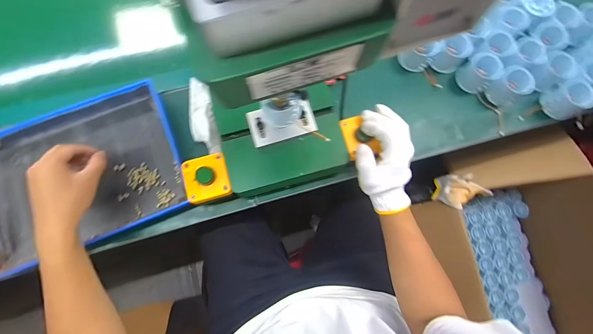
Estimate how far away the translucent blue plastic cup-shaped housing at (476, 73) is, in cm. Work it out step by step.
Edge pixels: (459, 87), (498, 57)
Physical size ≈ 9.1 cm
Size in pixels = √((498 − 459)² + (87 − 57)²) = 49 px
Focal length ≈ 290 px
Distance = focal length × physical size / size in pixels = 290 × 9.1 / 49 = 53.9 cm
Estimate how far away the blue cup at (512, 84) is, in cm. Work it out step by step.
Edge pixels: (493, 105), (528, 71)
Physical size ≈ 9.1 cm
Size in pixels = √((528 − 493)² + (105 − 71)²) = 49 px
Distance = focal length × physical size / size in pixels = 290 × 9.1 / 49 = 53.9 cm
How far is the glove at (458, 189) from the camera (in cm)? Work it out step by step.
Edge pixels: (431, 195), (492, 193)
Physical size ≈ 17.3 cm
Size in pixels = √((492 − 431)² + (195 − 193)²) = 61 px
Distance = focal length × physical size / size in pixels = 290 × 17.3 / 61 = 82.2 cm
